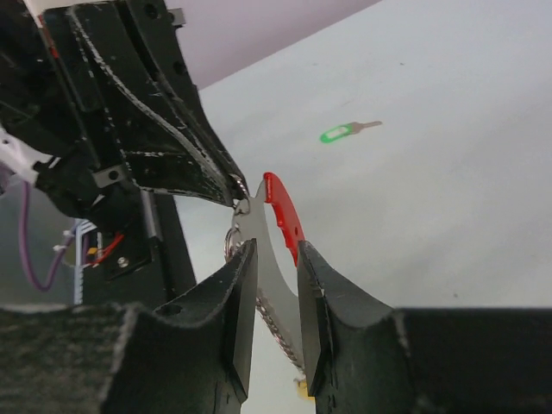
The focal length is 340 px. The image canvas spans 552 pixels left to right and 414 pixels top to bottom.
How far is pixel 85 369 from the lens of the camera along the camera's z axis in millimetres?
31

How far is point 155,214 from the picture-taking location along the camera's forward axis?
0.521 meters

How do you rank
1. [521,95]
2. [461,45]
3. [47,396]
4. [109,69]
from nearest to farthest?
1. [47,396]
2. [109,69]
3. [521,95]
4. [461,45]

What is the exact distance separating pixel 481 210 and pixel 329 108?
0.283 m

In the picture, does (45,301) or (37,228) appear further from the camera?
(37,228)

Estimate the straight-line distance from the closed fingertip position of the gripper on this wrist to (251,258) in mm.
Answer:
29

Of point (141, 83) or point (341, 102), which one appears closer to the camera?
point (141, 83)

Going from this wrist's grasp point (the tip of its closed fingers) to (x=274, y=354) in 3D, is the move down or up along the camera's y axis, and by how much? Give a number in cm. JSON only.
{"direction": "down", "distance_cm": 13.5}

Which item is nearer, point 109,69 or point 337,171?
point 109,69

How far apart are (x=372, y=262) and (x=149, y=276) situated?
0.940ft

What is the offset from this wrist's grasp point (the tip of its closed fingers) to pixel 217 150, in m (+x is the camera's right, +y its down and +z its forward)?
(-0.031, -0.047, 0.025)

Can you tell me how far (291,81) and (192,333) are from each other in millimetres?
635

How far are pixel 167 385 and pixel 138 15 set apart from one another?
0.646 feet

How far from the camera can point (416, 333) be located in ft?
0.107

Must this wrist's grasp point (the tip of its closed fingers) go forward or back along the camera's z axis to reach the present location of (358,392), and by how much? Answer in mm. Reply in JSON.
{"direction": "back", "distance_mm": 102}

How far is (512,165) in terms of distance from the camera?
402 mm

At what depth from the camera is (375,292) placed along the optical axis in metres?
0.358

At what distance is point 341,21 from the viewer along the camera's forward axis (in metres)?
0.706

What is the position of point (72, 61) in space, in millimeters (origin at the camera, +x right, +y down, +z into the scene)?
(-110, -78, 176)

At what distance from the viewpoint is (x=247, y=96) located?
0.638m

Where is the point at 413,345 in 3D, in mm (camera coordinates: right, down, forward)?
(13, 13, 32)

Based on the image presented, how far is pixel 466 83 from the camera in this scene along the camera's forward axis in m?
0.502

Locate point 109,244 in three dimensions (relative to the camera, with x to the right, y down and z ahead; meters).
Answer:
(-0.250, 0.052, 0.492)

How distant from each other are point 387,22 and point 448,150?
35.9 cm

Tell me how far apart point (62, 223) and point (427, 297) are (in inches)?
22.49

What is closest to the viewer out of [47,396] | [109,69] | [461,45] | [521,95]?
[47,396]

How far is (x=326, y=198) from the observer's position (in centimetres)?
44.9
